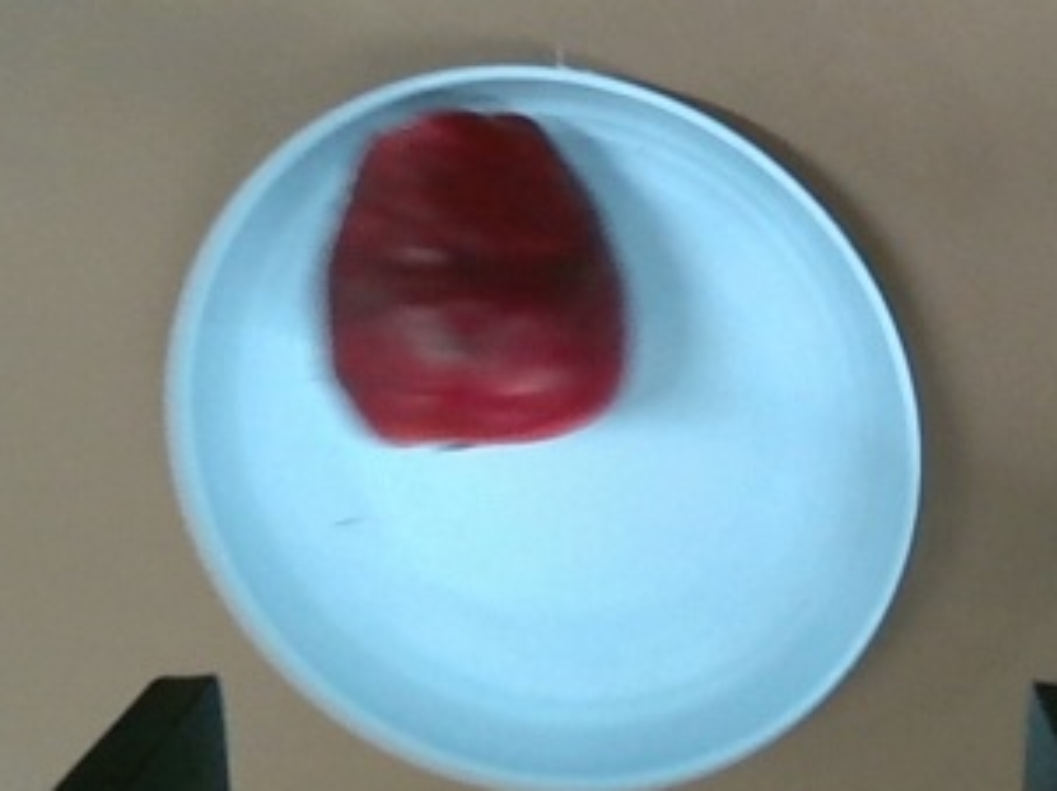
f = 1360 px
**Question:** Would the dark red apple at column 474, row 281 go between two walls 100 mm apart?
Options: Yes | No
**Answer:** Yes

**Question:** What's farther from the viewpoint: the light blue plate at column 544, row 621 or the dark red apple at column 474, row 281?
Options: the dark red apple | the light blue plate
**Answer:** the light blue plate

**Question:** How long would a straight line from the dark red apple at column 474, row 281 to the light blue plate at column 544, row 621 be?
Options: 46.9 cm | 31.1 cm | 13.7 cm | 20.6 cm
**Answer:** 13.7 cm

